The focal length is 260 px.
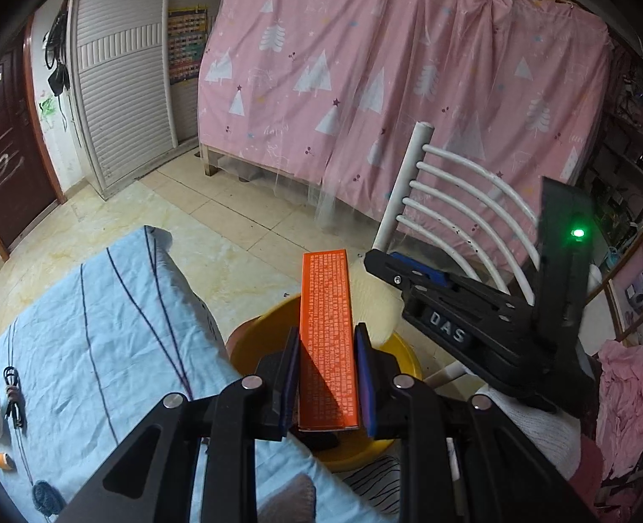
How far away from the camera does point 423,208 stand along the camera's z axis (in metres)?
0.417

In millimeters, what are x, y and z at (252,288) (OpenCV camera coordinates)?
(-308, 118, 1129)

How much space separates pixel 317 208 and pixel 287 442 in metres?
1.242

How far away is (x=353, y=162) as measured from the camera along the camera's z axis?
1.105 metres

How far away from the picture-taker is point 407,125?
95.0cm

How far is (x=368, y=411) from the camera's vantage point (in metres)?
0.070

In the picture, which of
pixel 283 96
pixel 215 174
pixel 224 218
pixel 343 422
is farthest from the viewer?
pixel 215 174

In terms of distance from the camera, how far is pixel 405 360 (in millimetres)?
321

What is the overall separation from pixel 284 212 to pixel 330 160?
464 mm

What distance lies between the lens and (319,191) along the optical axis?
1270mm

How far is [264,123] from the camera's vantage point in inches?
47.82

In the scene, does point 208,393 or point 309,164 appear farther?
point 309,164

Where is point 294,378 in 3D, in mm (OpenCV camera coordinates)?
(-10, 44, 90)

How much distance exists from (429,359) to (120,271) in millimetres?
1150

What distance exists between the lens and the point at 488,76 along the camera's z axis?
66.7 centimetres

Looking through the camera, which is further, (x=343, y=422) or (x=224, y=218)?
(x=224, y=218)

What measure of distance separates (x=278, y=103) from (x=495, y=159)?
3.466 feet
